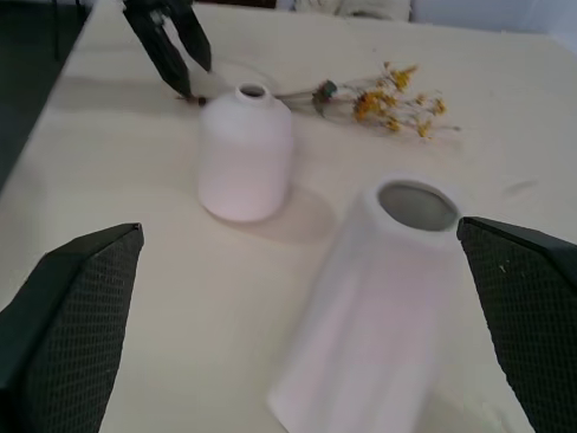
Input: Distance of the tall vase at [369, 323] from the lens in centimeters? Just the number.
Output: 19.0
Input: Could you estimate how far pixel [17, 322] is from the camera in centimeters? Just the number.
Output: 6.1
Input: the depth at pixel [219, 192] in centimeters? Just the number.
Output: 34.1
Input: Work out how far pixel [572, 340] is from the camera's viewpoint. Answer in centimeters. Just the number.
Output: 7.0
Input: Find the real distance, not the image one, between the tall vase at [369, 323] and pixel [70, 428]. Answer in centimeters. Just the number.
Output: 13.9
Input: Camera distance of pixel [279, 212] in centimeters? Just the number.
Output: 37.3
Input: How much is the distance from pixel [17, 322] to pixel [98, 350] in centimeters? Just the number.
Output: 1.8
